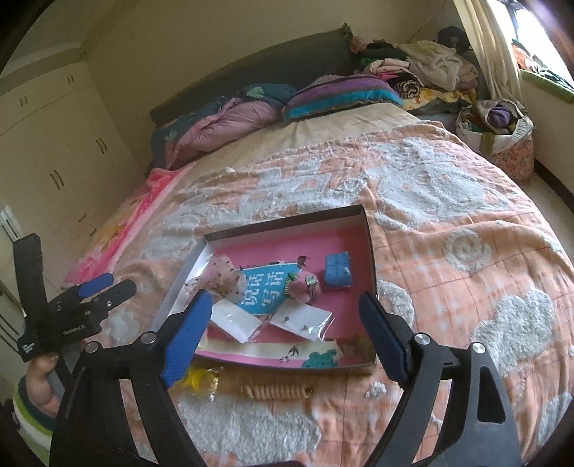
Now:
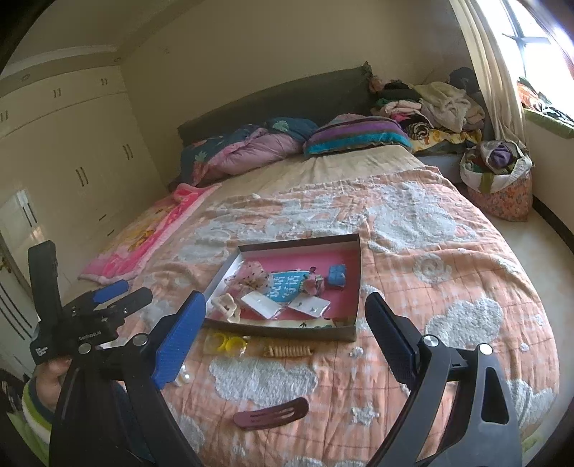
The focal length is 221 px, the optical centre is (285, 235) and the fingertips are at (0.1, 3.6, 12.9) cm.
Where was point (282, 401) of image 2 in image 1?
[273, 459]
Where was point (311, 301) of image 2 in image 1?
[302, 314]
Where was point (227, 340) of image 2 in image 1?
[193, 373]
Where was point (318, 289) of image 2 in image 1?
[311, 294]
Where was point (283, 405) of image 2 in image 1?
[275, 463]
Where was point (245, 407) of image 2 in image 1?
[227, 462]
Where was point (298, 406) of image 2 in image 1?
[294, 465]
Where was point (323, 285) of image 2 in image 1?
[319, 287]
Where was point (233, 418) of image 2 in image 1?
out of view
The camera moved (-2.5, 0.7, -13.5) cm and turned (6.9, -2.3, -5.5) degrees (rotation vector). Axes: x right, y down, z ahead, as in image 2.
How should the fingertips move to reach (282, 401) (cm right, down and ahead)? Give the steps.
Match in image 1: (273, 459)
Lens distortion: too large to triangulate
Estimated depth ≈ 24.1 cm
Right of the camera ≈ -0.5 cm
Down from the camera ≈ 22.9 cm
Offset = (right, down, depth) − fingertips = (-0.5, 22.9, 24.1) − (0.1, 3.6, 12.9) = (-0.6, 19.3, 11.2) cm
Would closing now pinch that exact spot? no
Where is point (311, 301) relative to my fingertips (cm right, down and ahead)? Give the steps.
Match in image 1: (302, 314)
Lens distortion: small
With the camera's turn undone = (302, 314) rotated by (-6.9, 2.3, 5.5) degrees = (303, 348)
Disparity in y = 348 − 301 = 47 px
Pixels from centre = 348 − 235 = 113 px
Depth = (focal length × move down − pixels from centre × move ahead) / disparity = (221 × 0.7 − 113 × (-13.5)) / 47 = (154.7 − (-1525.5)) / 47 = 1680.2 / 47 = 35.7 cm
Right of the camera ≈ 4.3 cm
Down from the camera ≈ 11.1 cm
Offset = (right, down, depth) − fingertips = (4.3, 11.1, 35.7) − (0.1, 3.6, 12.9) = (4.2, 7.5, 22.8) cm
Would closing now pinch that exact spot? no
